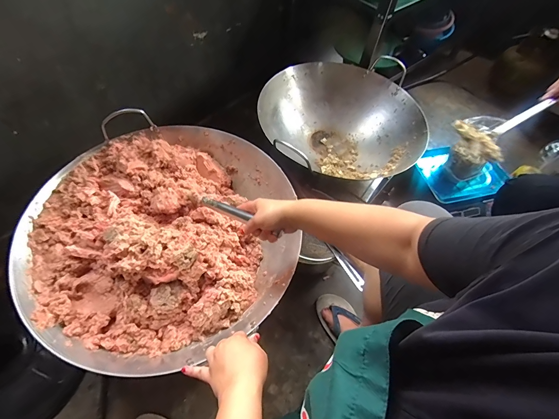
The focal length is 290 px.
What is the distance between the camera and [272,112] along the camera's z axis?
0.95 metres

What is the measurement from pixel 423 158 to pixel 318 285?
2.055 feet

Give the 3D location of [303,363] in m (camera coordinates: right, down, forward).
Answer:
(0.066, 0.421, 0.796)

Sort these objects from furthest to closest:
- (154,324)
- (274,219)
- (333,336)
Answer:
(333,336) → (154,324) → (274,219)

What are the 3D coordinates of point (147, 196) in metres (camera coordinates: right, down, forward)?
(-0.315, -0.031, 0.693)

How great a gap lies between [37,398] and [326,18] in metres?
1.47

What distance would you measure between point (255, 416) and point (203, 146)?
2.203ft

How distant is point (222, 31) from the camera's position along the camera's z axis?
41.93 inches

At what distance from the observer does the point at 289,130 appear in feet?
3.24

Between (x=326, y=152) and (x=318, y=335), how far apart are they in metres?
0.58

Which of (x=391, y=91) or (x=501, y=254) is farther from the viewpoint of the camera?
(x=391, y=91)

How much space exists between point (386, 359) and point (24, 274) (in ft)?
2.25

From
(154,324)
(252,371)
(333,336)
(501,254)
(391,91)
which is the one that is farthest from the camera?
(391,91)

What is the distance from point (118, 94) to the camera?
2.912ft

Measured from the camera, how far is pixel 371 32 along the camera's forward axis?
985 millimetres

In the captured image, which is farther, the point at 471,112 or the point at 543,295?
the point at 471,112

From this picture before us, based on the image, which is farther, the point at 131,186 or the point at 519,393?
the point at 131,186

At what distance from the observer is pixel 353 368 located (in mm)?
220

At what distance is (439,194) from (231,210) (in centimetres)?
79.5

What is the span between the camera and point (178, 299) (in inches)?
23.14

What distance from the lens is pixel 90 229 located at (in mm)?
631

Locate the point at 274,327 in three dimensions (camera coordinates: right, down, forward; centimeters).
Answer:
(-1.5, 33.5, 82.7)

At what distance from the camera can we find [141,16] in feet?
2.74
